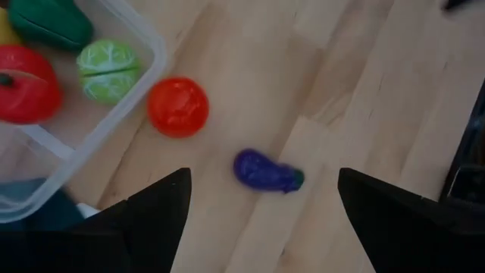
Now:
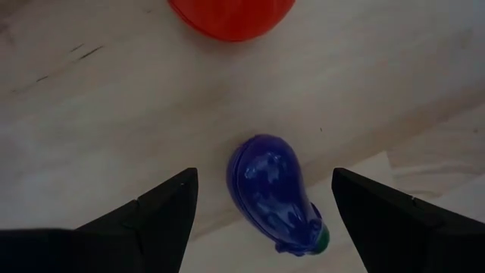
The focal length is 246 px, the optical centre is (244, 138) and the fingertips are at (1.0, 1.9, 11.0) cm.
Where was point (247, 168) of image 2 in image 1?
[242, 169]
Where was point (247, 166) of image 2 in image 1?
[241, 168]
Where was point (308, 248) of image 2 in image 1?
[295, 183]
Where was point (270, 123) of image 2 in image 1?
[239, 144]
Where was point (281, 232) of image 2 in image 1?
[277, 185]
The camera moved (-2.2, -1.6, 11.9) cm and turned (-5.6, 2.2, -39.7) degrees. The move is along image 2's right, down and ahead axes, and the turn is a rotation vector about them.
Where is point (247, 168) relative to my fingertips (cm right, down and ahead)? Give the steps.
In image 1: (242, 169)
Lens distortion: small
With the camera's turn undone = (242, 169) rotated by (5.6, -2.2, 39.7) degrees = (222, 135)
Shift in y = 135 − 168 = -33 px
Pixels from centre = 135 − 138 = -3 px
Depth = (focal length × move down − pixels from centre × move ahead) / shift = (246 × (-1.6) − (-3) × 11.9) / (-33) = (-393.6 − (-35.7)) / (-33) = -357.9 / (-33) = 10.8 cm
Right of the camera = (x − centre x) × depth / focal length = (247 − 244) × 10.8 / 246 = 0.1 cm
Down from the camera = (y − centre y) × depth / focal length = (168 − 138) × 10.8 / 246 = 1.3 cm
Offset = (right, down, depth) − fingertips = (0.1, 1.3, 10.8) − (1.0, 1.9, 11.0) = (-0.9, -0.6, -0.2) cm
Would the fingertips close on that exact spot? yes
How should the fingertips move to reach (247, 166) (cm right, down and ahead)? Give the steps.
In image 1: (241, 168)
Lens distortion: small, but the shift is too small to rely on once the turn is undone
Estimated depth ≈ 10.6 cm
Right of the camera = (x − centre x) × depth / focal length = (247 − 244) × 10.6 / 246 = 0.1 cm
Down from the camera = (y − centre y) × depth / focal length = (166 − 138) × 10.6 / 246 = 1.2 cm
Offset = (right, down, depth) − fingertips = (0.1, 1.2, 10.6) − (1.0, 1.9, 11.0) = (-0.9, -0.7, -0.4) cm
Would the fingertips close on that exact spot? yes
